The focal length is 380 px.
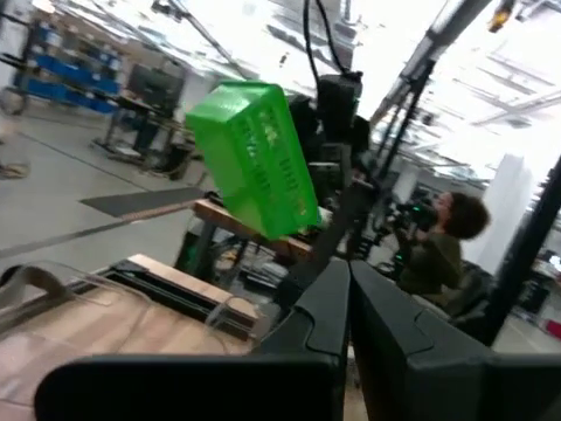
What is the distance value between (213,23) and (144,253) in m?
3.565

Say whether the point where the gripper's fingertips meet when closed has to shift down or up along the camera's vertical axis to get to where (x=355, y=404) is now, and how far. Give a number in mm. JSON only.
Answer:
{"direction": "down", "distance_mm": 341}

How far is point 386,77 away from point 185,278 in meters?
4.526

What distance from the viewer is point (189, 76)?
562.0 centimetres

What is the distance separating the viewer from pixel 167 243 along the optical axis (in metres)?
3.659

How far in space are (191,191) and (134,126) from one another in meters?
1.305

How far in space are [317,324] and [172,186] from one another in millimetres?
5820

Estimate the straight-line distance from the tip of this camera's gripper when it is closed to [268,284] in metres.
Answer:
2.895

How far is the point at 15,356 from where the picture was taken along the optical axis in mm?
527

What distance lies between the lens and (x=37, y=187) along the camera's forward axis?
3.823 meters

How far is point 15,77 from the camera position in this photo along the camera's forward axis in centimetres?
436.9

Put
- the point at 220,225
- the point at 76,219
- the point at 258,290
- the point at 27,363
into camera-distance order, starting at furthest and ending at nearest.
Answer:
1. the point at 76,219
2. the point at 258,290
3. the point at 220,225
4. the point at 27,363

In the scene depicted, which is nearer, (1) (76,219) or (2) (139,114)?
(1) (76,219)

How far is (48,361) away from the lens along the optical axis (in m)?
0.538

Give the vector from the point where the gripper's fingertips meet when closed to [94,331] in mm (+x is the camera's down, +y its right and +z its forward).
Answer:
(174, -318, 526)

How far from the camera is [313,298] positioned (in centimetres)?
7.8

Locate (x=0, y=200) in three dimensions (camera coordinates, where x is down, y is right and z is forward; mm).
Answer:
(-78, -2230, 3249)

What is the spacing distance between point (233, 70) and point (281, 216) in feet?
17.777

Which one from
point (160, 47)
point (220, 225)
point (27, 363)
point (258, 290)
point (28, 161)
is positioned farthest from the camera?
point (160, 47)

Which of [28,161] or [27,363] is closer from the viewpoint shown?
[27,363]

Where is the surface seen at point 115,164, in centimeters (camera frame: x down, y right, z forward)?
(-65.4, -233.1, 562.7)

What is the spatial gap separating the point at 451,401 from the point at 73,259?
311.8cm

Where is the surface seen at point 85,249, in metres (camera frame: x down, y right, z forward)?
(0.295, -1.448, 2.980)

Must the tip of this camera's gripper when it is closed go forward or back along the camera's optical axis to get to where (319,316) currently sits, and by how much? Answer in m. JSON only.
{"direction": "back", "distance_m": 0.038}

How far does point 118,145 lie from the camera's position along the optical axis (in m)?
5.997

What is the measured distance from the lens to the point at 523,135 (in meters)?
4.441

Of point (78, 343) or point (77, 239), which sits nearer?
point (78, 343)
